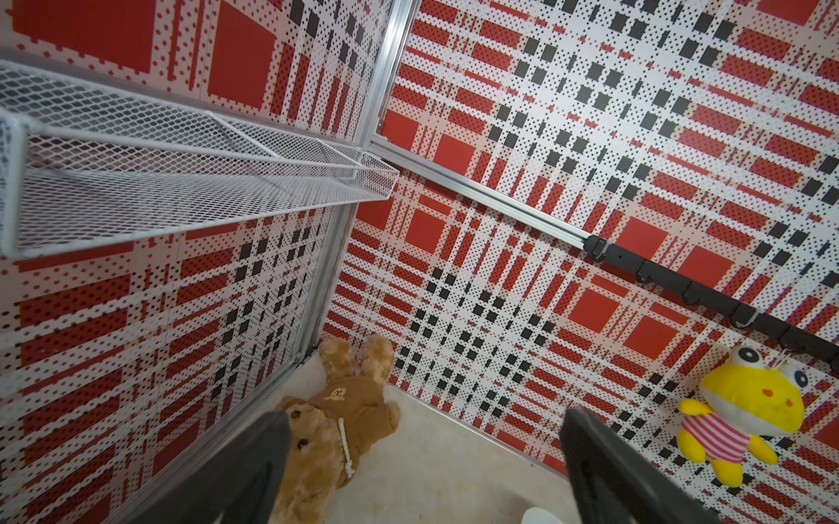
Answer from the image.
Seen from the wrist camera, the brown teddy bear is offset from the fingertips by 5 inches left.
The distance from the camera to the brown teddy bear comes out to 18 inches.
